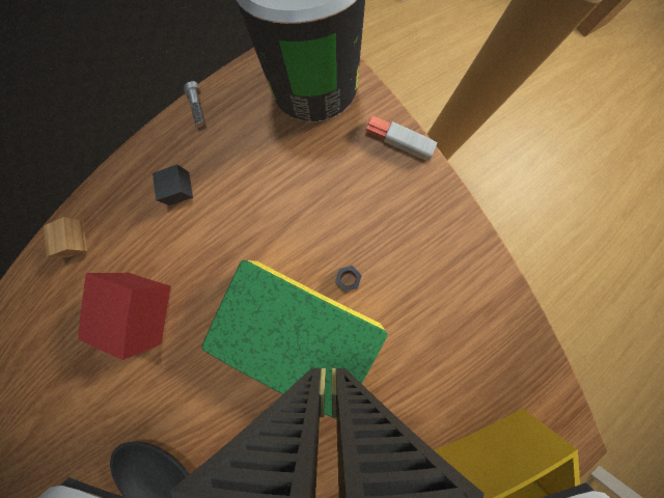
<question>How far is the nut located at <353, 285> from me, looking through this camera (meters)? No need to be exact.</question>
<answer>0.23 meters</answer>
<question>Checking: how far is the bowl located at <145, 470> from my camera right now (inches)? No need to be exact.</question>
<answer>9 inches</answer>
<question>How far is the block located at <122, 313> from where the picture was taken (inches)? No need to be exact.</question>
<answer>7 inches</answer>
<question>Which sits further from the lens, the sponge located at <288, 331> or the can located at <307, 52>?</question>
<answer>The sponge</answer>
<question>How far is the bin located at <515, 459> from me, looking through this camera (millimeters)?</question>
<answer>176 millimeters</answer>
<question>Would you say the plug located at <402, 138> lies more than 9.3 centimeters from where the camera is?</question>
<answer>Yes</answer>
